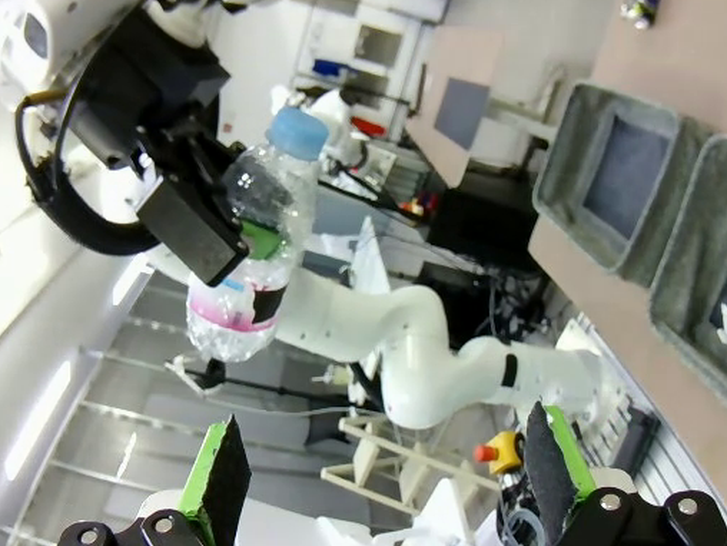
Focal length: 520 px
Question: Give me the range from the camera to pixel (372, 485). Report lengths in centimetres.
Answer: 269.0 cm

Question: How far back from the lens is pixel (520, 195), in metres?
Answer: 2.140 m

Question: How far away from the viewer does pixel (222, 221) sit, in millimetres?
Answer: 262 mm

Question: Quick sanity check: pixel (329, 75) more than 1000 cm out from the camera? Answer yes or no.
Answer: no

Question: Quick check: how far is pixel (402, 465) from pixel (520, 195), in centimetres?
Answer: 146.2 cm

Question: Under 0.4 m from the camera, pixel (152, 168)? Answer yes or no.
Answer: yes

